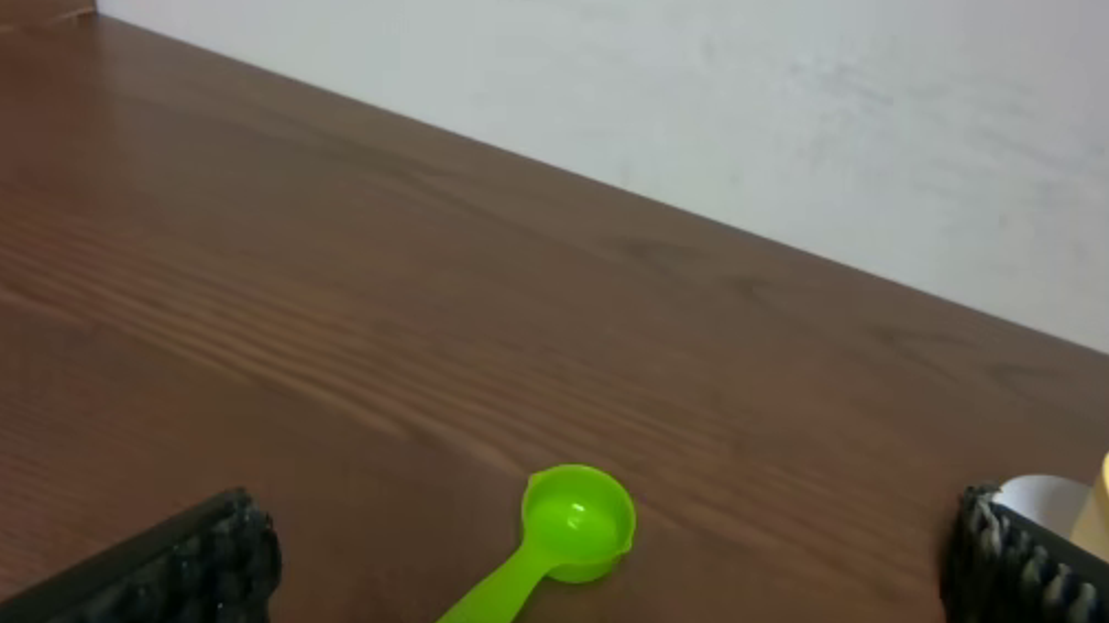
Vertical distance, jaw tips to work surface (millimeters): 168
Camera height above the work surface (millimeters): 245
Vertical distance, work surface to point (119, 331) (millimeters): 0
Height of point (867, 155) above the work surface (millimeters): 90
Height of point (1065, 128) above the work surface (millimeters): 158
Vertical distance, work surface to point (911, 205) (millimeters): 63
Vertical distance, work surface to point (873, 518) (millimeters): 0
